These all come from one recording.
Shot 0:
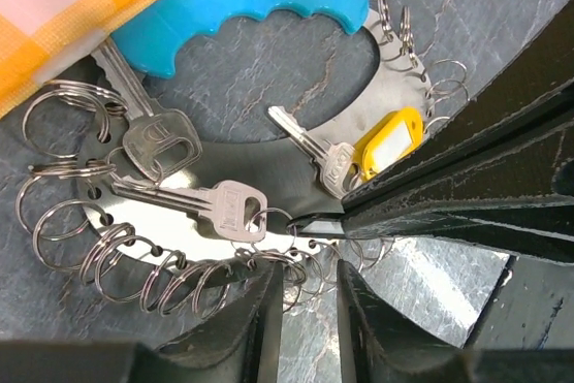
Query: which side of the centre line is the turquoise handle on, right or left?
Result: left
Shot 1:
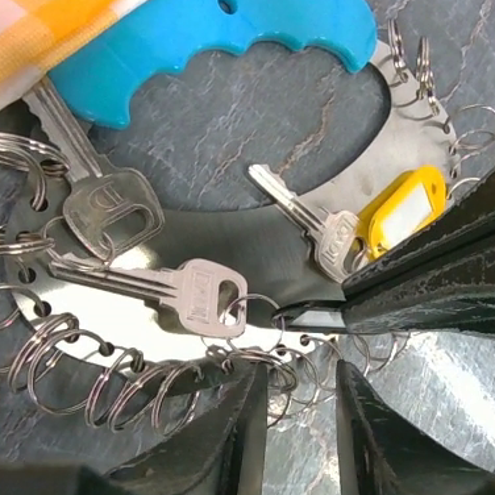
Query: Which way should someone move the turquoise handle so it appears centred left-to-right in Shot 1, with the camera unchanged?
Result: right
